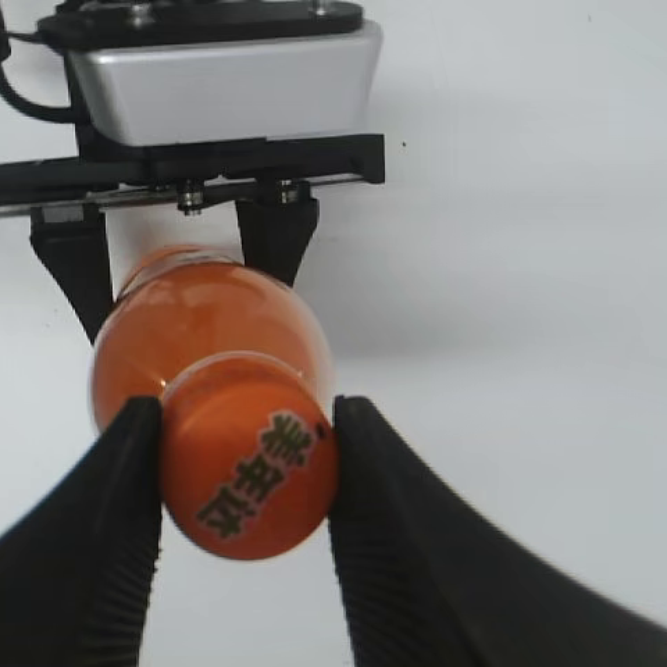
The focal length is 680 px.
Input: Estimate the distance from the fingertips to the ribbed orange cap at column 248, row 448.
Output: 20 mm
